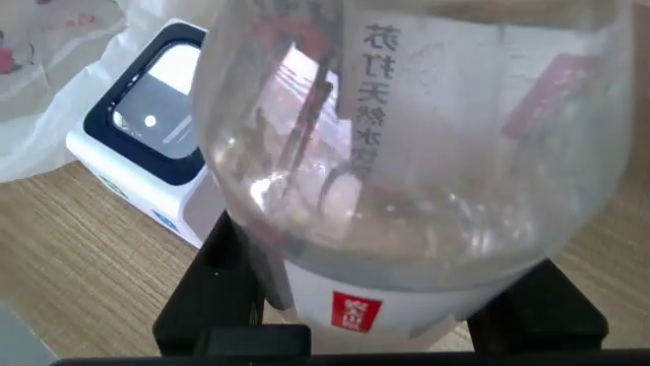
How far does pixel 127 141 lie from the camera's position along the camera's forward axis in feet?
0.580

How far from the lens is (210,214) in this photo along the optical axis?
0.584 feet

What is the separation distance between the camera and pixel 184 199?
0.524 feet

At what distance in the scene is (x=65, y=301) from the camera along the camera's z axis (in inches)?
7.94

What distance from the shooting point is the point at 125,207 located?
0.750ft

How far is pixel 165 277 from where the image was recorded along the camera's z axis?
20.6 cm

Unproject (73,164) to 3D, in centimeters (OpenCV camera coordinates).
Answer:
(-18.4, -1.4, 24.3)

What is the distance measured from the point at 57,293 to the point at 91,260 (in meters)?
0.025

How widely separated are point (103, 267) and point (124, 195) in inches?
1.99

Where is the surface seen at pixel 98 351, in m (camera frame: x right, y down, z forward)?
(-0.129, 0.097, 0.189)

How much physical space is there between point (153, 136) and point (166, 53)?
0.202 ft

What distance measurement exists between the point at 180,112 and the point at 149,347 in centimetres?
13.5

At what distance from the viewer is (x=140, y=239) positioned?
0.218m

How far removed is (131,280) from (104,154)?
8.3 cm

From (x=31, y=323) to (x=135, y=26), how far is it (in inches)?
7.70

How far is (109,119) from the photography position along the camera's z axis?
0.184m

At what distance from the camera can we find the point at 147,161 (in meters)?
0.170

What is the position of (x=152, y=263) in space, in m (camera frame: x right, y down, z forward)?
(-0.108, 0.052, 0.210)
